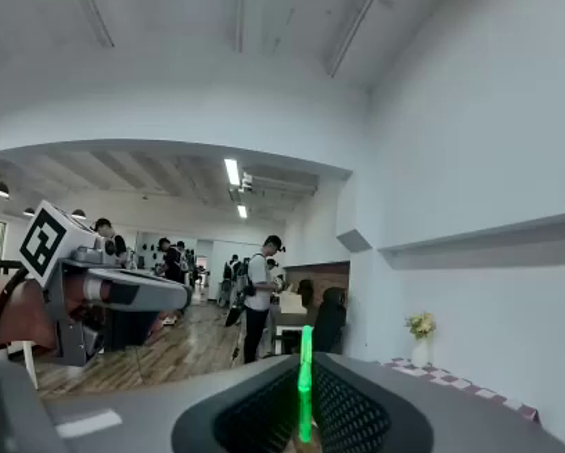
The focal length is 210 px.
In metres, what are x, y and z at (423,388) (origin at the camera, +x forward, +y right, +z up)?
(0.052, 0.050, -0.059)

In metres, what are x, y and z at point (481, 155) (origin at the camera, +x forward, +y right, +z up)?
(0.671, 0.856, 0.347)

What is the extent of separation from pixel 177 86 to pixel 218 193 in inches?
171.79

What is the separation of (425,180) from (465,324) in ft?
2.725

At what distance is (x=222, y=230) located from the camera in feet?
19.660

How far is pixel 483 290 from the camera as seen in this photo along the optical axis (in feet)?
2.256

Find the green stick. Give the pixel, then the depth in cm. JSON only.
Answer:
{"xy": [303, 380], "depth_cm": 8.8}

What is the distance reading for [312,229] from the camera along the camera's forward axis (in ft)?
12.388

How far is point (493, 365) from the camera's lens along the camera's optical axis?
0.517 meters

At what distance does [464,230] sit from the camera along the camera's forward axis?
0.732m

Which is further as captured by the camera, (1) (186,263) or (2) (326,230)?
(1) (186,263)

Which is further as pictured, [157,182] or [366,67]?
[157,182]

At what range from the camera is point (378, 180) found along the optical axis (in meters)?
1.588

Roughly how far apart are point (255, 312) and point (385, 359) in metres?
1.470

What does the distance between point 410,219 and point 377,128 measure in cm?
102.2

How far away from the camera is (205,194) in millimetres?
5965

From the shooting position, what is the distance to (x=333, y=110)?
1.831m

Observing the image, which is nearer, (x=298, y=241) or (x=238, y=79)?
(x=238, y=79)
